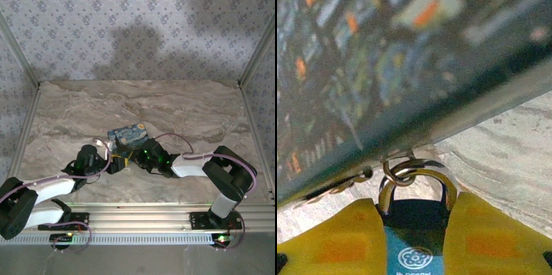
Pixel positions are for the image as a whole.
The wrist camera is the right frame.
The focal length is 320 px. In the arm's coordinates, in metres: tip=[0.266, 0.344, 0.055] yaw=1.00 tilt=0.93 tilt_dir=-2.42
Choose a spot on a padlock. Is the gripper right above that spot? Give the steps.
Padlock: pixel (414, 259)
Going straight down, the gripper lands at: (414, 217)
Offset right in the image ≈ 0.003 m
Offset up in the image ≈ -0.011 m
Image right, in the arm's axes = (cos(yaw), sin(yaw)) = (cos(1.00), sin(1.00)) = (0.540, 0.841)
Image up, in the arm's axes = (-sin(yaw), cos(yaw)) = (-0.841, 0.540)
Move = offset right · image right + offset up · image up = 0.003 · (0.540, 0.841) + (-0.011) · (-0.841, 0.540) = (0.011, -0.003) m
Goal = tip + move = (0.266, 0.344) + (0.011, -0.003) = (0.277, 0.341) m
Distance to move = √(0.011² + (-0.003)²) = 0.011 m
Lined up (within 0.02 m)? 0.011 < 0.02, so yes
